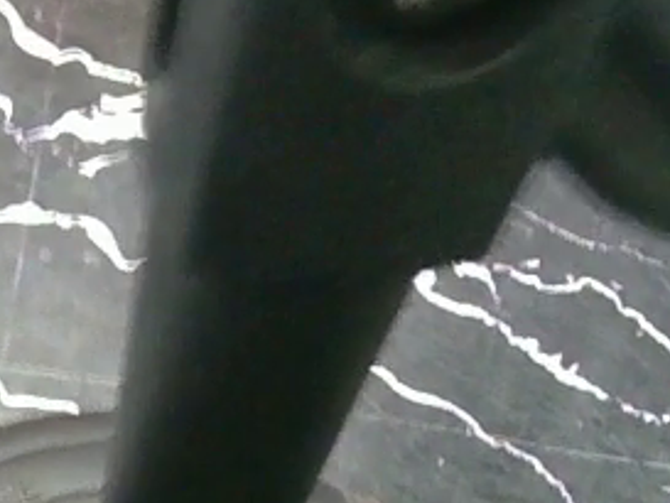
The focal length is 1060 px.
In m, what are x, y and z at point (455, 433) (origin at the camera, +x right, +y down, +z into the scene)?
(0.023, 0.036, 0.211)

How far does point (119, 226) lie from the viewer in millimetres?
225

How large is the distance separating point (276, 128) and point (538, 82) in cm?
1.2

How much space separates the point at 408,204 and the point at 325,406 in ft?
0.07

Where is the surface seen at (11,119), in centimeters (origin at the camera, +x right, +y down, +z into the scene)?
(-7.4, -3.0, 23.9)

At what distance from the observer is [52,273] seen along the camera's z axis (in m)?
0.21

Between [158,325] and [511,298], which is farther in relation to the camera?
[511,298]

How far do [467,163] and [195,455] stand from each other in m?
0.03

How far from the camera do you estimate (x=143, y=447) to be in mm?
78

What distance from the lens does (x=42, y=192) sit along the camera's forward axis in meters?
0.23

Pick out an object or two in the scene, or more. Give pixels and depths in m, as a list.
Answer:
- pole [217,420]: 0.071 m

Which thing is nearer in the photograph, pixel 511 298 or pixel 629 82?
pixel 629 82

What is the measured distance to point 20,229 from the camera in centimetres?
21.8

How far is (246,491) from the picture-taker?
0.08 metres

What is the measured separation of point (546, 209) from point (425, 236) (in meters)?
0.21

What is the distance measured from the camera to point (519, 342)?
231 mm

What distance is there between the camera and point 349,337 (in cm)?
6.5
